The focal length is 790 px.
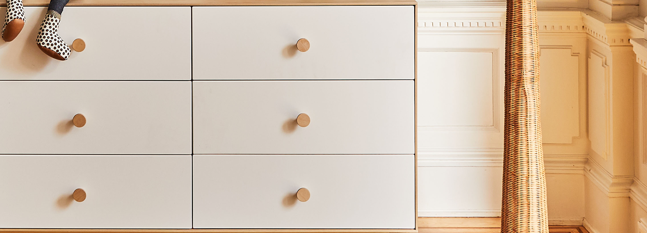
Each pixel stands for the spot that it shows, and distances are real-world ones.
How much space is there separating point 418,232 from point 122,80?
113cm

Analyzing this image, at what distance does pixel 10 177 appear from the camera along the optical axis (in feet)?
6.81

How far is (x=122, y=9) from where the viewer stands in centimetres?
200

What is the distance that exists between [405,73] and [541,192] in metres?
0.47

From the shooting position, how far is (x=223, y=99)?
209cm

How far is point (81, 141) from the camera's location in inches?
81.7

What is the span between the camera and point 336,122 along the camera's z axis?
212 centimetres

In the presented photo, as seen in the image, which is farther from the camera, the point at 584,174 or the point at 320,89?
the point at 584,174

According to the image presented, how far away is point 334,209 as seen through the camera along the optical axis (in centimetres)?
217

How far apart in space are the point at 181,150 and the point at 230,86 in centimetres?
22

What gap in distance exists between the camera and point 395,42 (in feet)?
6.80

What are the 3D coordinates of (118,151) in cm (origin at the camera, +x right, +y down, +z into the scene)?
(-56, 9, 209)

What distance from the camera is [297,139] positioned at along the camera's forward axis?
212 centimetres

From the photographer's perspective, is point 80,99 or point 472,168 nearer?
point 80,99

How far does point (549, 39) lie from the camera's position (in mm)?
2675

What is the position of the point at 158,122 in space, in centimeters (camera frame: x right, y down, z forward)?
(-44, 2, 209)

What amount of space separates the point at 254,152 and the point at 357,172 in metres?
0.28

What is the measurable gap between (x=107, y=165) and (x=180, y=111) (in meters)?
0.25

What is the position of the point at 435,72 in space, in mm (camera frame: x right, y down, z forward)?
(372, -149, 2683)

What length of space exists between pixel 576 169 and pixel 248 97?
1.27 meters

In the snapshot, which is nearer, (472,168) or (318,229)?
(318,229)
